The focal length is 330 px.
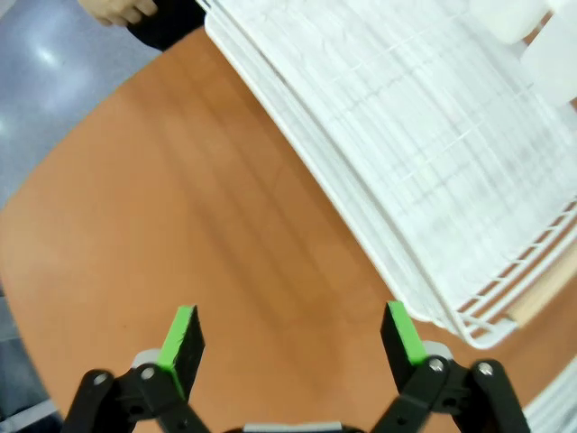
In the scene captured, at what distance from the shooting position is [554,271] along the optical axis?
15.7 centimetres

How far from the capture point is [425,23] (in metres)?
0.309

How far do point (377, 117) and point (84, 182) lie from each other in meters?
0.340

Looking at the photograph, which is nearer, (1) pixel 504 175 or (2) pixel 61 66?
(1) pixel 504 175

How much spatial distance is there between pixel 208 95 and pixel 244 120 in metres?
0.054

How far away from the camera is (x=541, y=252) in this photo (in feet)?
0.898

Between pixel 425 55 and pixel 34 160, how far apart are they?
5.409ft

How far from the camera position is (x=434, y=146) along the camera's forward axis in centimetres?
29.7

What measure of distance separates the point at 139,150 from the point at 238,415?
0.304m

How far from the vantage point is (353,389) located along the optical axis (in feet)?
0.930

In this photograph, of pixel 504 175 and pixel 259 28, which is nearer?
pixel 504 175

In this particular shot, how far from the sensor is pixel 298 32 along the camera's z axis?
0.327m

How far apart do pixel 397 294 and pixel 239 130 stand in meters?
0.223

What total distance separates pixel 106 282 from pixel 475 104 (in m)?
0.447

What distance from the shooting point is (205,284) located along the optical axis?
12.19 inches

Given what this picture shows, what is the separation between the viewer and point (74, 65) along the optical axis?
4.093 ft

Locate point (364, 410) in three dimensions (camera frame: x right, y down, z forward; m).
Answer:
(0.075, 0.187, 0.280)

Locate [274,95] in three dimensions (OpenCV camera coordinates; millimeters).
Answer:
(-14, -131, 322)

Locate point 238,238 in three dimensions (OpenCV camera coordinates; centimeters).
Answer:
(-4.8, 1.7, 31.1)

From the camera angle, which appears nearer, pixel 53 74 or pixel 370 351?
pixel 370 351

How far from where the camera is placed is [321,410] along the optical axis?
0.285 m
